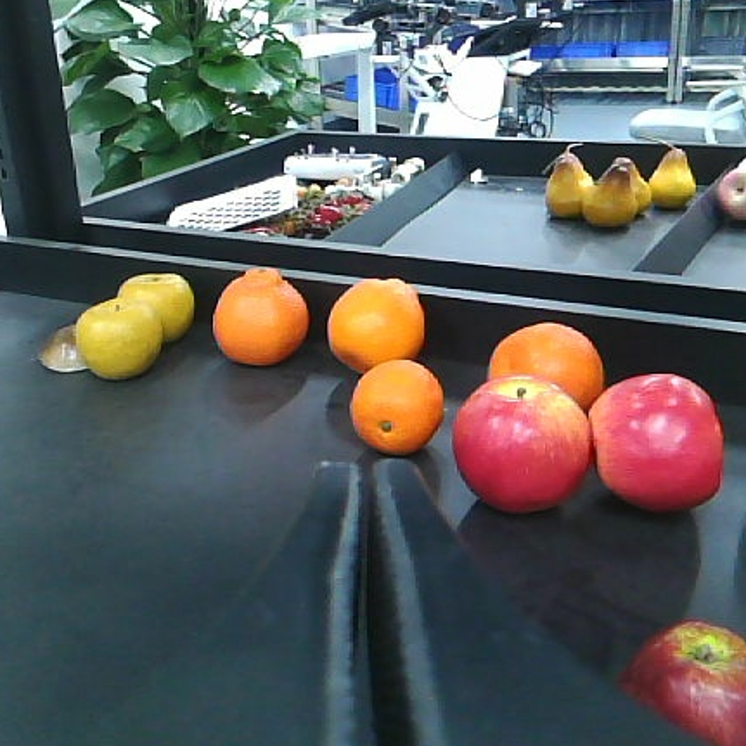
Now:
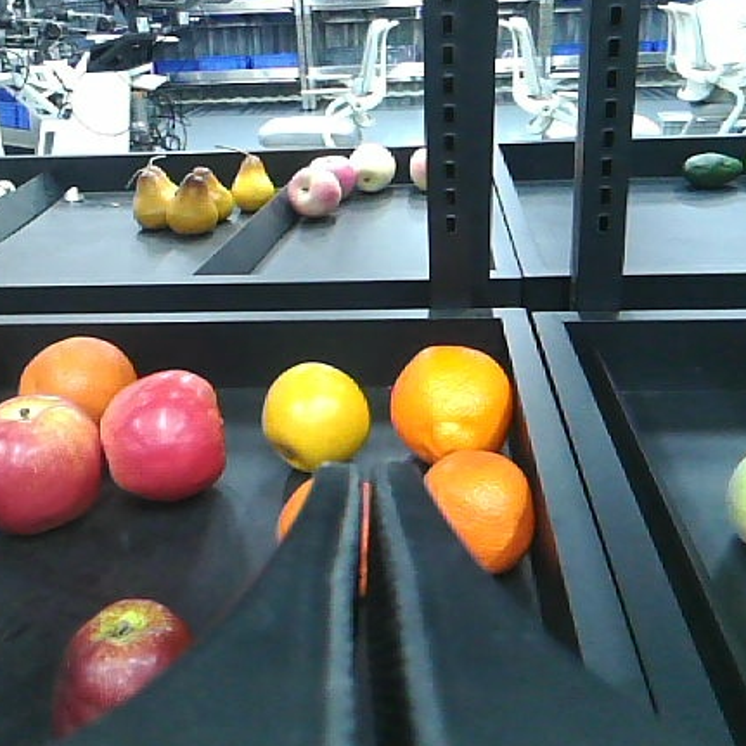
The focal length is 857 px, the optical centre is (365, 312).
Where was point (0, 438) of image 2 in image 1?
[504, 415]
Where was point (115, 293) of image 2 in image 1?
[560, 280]
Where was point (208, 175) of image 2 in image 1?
[630, 167]
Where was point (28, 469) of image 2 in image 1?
[530, 451]
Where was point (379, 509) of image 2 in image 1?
on the gripper
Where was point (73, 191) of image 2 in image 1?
[478, 172]
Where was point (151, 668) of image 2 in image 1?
out of view
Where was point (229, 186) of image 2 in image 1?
[647, 179]
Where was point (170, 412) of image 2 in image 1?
[672, 420]
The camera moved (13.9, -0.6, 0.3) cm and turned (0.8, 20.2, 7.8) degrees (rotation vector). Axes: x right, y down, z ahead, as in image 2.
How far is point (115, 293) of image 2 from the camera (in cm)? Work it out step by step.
In image 1: (560, 280)
Lens distortion: small
Corrected for the turn = (560, 280) rotated by (-0.8, -20.2, -7.8) degrees = (250, 287)
Parallax in x = 250 - 115 = 135 px
Pixels from centre = 250 - 365 = -115 px
Depth = (focal length · move right - pixels from centre · move ahead) / parallax = (857 · 13.9 - (-115) · 0.3) / 135 = (11912.3 - (-34.5)) / 135 = 11946.8 / 135 = 88.5 cm
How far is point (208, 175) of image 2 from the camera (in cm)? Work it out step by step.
In image 1: (630, 167)
Lens distortion: small
Corrected for the turn = (630, 167) rotated by (-0.8, -20.2, -7.8) degrees = (300, 172)
Parallax in x = 300 - 208 = 92 px
Pixels from centre = 300 - 365 = -65 px
Depth = (focal length · move right - pixels from centre · move ahead) / parallax = (857 · 13.9 - (-65) · 0.3) / 92 = (11912.3 - (-19.5)) / 92 = 11931.8 / 92 = 129.7 cm
